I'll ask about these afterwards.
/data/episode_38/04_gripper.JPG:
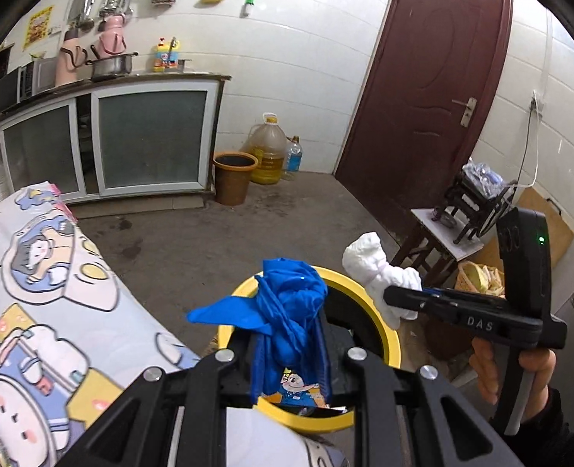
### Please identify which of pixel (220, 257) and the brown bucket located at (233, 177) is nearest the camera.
pixel (220, 257)

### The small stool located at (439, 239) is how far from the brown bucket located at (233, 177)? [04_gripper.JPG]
1.045 m

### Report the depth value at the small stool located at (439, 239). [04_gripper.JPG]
0.771 m

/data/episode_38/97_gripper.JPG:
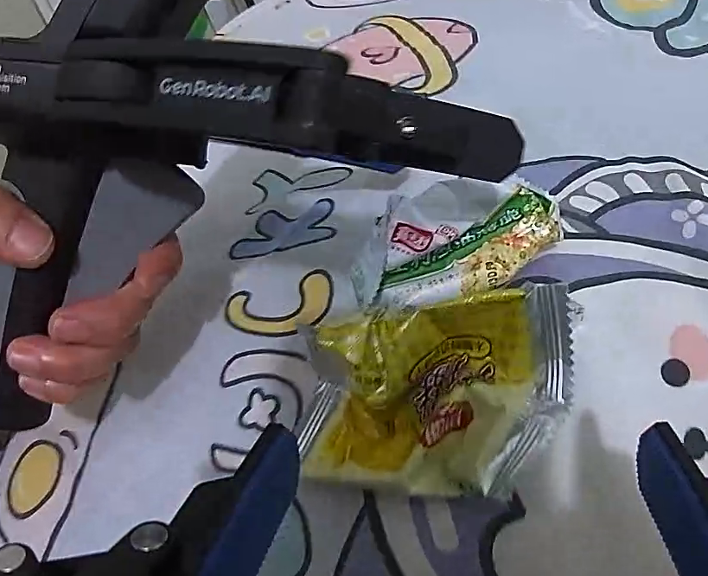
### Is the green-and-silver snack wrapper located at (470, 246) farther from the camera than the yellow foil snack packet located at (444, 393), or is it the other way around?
the green-and-silver snack wrapper

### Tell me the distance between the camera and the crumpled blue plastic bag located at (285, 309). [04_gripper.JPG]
0.097 m

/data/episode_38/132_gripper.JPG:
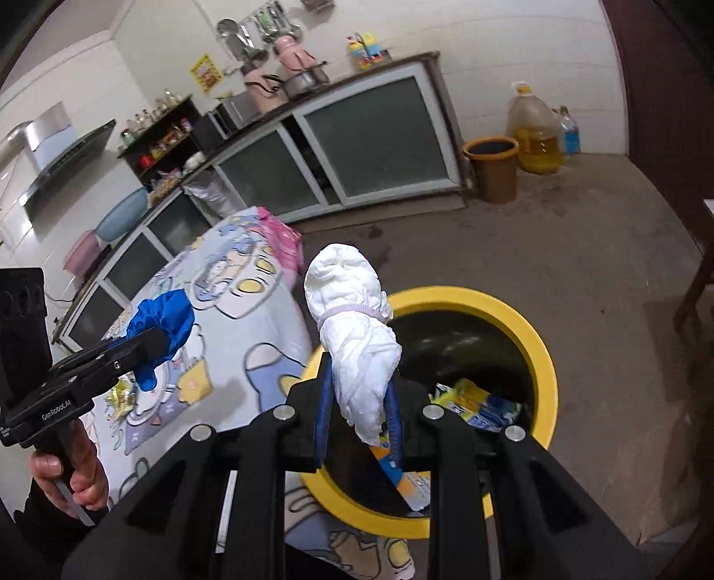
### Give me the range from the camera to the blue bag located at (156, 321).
0.135 m

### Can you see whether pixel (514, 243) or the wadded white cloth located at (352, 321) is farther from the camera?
pixel (514, 243)

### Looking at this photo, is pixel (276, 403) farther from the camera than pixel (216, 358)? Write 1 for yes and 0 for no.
0

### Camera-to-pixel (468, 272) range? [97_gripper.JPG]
0.163 m

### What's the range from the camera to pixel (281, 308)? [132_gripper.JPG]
0.447 m

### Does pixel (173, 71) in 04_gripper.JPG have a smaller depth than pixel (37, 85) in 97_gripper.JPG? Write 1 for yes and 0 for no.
0

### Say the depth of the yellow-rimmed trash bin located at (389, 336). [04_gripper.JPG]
0.318 m

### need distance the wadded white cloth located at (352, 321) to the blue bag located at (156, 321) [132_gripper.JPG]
0.123 m

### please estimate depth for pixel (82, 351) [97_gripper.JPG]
0.162 m

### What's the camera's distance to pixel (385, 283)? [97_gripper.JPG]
0.166 m

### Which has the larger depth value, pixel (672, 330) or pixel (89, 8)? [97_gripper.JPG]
pixel (672, 330)

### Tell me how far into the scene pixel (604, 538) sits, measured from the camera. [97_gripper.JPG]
0.123 m

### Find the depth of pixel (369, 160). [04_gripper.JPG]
1.696 m

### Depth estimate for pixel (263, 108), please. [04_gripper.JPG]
1.541 m

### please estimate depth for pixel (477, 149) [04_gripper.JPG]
0.875 m

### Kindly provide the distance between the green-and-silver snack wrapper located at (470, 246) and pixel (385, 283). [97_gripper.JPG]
0.030 m

